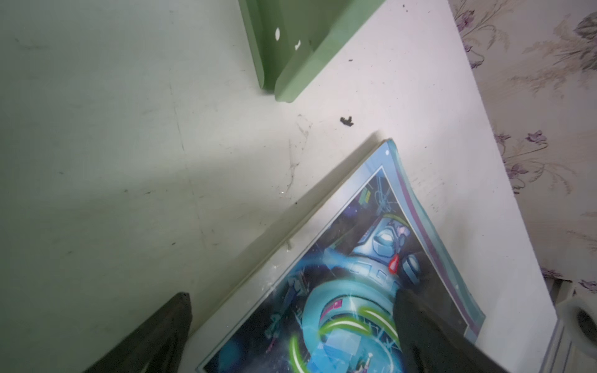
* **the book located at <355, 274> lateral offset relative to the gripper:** Right: 4 centimetres.
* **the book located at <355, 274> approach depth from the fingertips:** 4 centimetres.
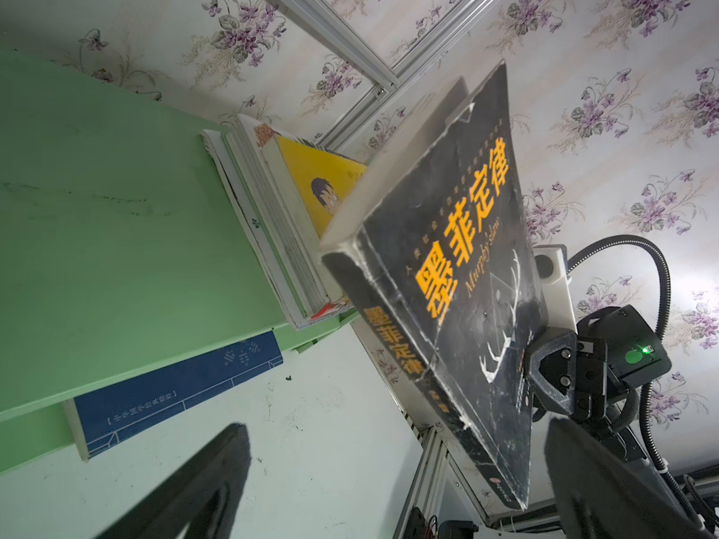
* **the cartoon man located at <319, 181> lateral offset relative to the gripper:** Left: 8 centimetres.
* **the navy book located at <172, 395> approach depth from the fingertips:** 13 centimetres.
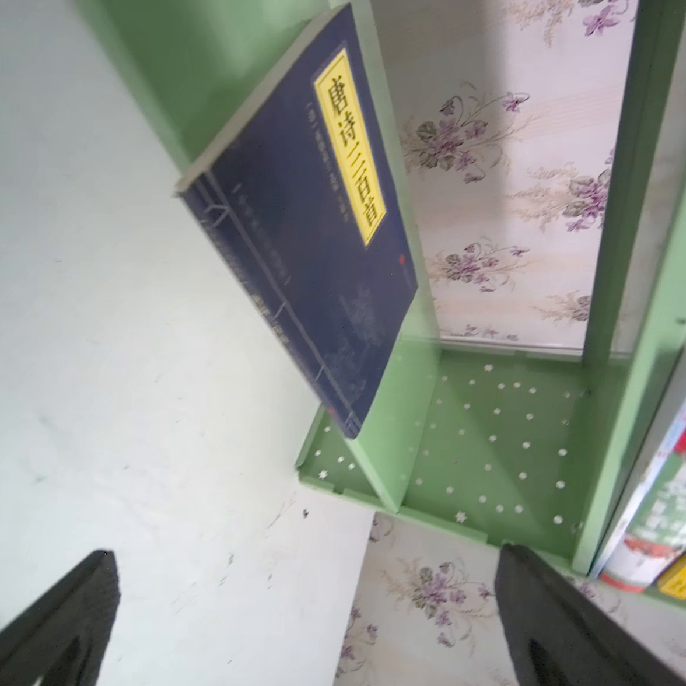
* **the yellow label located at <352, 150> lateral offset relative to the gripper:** Right: 2 centimetres.
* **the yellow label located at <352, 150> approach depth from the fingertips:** 18 centimetres.
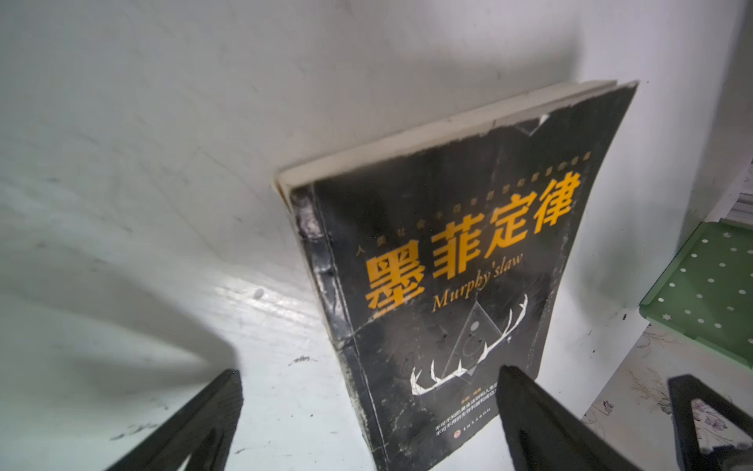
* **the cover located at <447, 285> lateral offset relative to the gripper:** Right: 3 centimetres.
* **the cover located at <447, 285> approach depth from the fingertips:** 3 centimetres.
